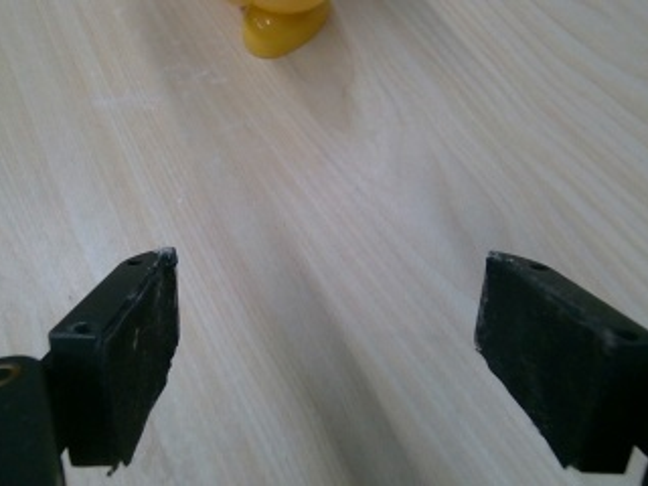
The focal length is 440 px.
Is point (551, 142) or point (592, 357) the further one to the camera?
point (551, 142)

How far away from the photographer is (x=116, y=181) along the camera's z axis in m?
0.191

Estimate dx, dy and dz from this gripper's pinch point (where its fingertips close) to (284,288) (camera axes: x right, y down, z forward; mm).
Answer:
(-15, 12, 63)

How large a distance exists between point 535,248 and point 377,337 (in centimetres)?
7.4

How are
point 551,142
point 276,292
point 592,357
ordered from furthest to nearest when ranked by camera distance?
point 551,142 > point 276,292 > point 592,357

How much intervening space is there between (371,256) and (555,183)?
0.085 metres

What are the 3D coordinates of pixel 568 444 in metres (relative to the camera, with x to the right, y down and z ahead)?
(0.039, 0.033, 0.074)

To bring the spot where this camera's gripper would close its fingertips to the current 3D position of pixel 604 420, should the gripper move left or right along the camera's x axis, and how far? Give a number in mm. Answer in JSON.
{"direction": "right", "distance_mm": 43}

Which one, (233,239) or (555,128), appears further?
(555,128)

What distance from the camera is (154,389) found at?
82mm

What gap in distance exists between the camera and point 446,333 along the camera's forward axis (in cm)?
17.1

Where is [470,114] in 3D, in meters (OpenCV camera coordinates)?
(0.066, -0.058, 0.205)

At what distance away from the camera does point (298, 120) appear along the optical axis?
0.663 feet

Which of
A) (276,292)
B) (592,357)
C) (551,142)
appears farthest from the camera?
(551,142)

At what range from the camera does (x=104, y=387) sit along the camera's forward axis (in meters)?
0.063

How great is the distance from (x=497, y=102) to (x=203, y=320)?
0.162 metres

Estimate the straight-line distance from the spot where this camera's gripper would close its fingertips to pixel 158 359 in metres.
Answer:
0.046

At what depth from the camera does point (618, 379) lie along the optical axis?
0.066 m

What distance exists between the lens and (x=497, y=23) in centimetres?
22.3

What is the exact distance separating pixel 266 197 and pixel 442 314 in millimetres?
86

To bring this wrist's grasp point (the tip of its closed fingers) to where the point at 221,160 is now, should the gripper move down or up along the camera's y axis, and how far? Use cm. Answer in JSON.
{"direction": "up", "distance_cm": 4.3}

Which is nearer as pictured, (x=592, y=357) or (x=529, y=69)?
(x=592, y=357)

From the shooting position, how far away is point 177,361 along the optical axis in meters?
0.165

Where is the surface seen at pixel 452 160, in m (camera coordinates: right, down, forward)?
(0.055, -0.036, 0.196)

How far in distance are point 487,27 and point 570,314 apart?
19.4 centimetres

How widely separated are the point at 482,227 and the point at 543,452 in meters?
0.084

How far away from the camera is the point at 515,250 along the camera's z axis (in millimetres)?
183
